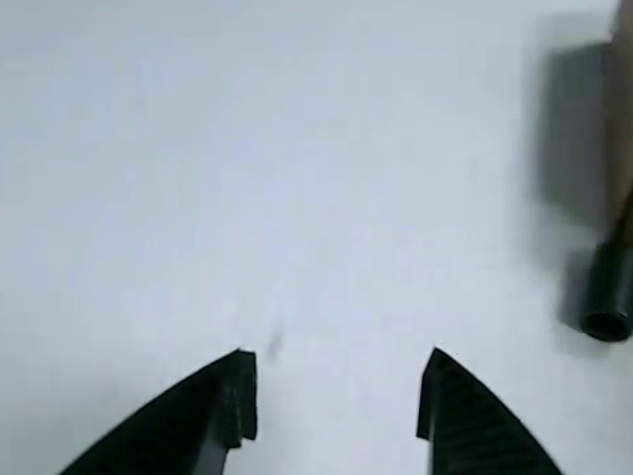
What's the camera's distance to the point at (x=596, y=46) in mm?
342 mm
Estimate the camera's range to the point at (x=518, y=75). (in mm)
327 mm
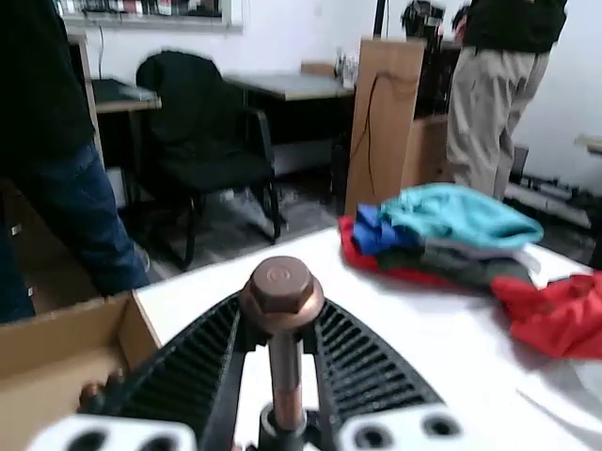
What's the camera's distance to the point at (x=356, y=225) in mm?
572 mm
Estimate the camera's range to the point at (x=594, y=197). (in mm)
2219 mm
